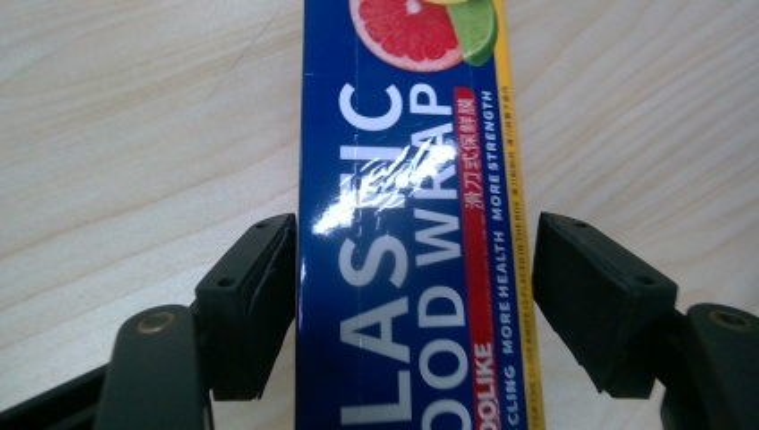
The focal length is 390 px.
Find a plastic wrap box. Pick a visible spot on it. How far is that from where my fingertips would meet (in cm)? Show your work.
Where the fingertips would meet: at (412, 241), depth ~ 11.4 cm
Plastic wrap box: at (412, 223), depth ~ 7.4 cm
Ahead = object depth - fingertip depth = 7.4 - 11.4 = -4.0 cm
Right of the fingertips ~ -0.3 cm
Down from the fingertips ~ -0.6 cm
Distance = sqrt(ahead**2 + right**2 + down**2) = sqrt((-4.0)**2 + (-0.3)**2 + (-0.6)**2) = 4.1 cm
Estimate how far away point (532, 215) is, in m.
0.147
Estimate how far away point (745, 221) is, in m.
0.166
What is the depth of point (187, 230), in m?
0.123
